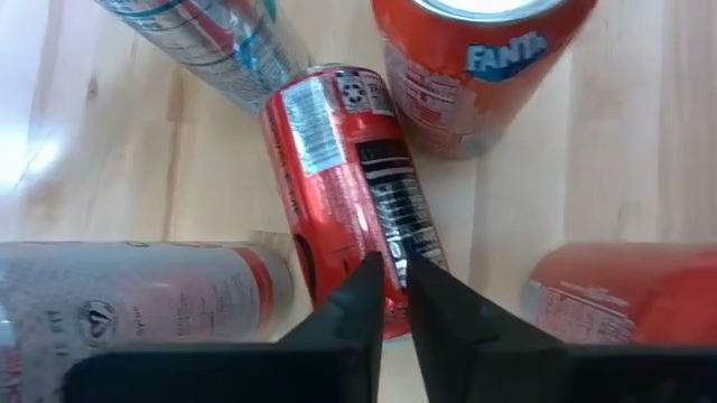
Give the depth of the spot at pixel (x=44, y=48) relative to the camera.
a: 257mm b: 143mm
a
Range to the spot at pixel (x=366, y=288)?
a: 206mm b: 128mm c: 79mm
c
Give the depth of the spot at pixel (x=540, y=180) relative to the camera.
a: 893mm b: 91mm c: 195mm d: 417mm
c
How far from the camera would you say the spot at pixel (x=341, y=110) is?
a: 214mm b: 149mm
b
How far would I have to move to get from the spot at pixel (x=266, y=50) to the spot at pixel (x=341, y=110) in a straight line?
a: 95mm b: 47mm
b
